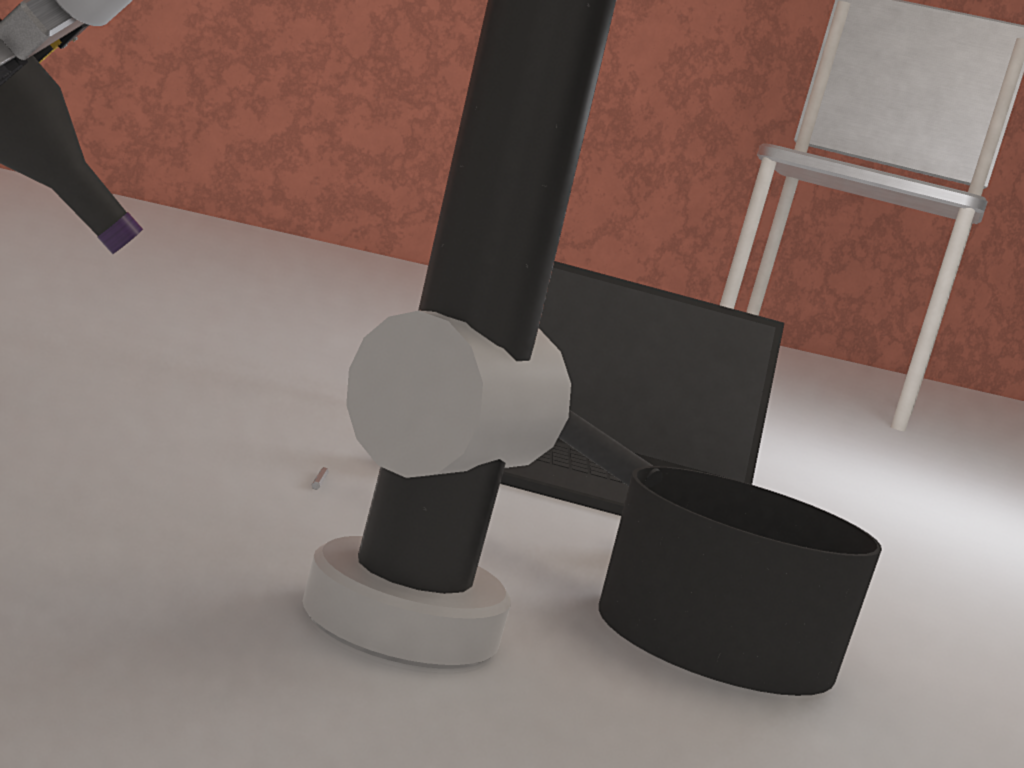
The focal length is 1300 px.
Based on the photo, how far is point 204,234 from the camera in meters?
2.64

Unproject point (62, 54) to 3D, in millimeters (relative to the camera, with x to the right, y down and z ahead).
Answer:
(-990, -726, 2874)

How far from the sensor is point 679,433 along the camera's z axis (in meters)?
1.39

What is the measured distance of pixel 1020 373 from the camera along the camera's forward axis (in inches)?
171.39

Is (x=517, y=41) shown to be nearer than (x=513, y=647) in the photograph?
Yes

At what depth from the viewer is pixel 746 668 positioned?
0.80 m

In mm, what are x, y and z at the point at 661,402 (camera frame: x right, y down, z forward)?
(160, 20, 1398)

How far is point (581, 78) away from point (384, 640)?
12.36 inches

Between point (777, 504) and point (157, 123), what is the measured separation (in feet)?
7.82

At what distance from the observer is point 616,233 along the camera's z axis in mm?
3573

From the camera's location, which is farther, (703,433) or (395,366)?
(703,433)

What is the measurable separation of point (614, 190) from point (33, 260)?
6.771 feet

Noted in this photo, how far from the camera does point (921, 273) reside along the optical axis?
4.07m

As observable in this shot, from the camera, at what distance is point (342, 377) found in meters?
1.48

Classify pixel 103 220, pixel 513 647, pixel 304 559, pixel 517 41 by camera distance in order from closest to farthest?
pixel 517 41 → pixel 513 647 → pixel 304 559 → pixel 103 220

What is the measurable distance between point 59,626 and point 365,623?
0.507ft

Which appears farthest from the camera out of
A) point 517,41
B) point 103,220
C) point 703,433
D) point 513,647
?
point 703,433

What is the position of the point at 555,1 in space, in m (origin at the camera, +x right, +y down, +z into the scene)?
(0.022, -0.196, 0.669)

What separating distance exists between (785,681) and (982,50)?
7.522 ft

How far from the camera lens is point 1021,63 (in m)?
2.72

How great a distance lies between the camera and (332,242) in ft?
10.63

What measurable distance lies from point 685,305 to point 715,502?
0.51 meters
